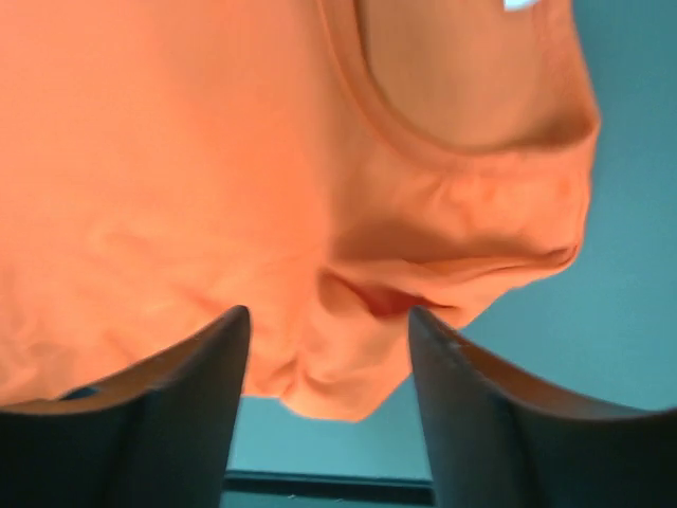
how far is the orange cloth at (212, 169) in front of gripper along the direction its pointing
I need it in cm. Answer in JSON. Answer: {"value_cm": 10.9}
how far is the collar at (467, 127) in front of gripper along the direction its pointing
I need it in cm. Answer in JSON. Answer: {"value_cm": 8.5}
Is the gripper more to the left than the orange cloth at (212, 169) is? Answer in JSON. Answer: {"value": false}
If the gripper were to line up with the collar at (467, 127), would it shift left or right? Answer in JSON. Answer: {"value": "right"}
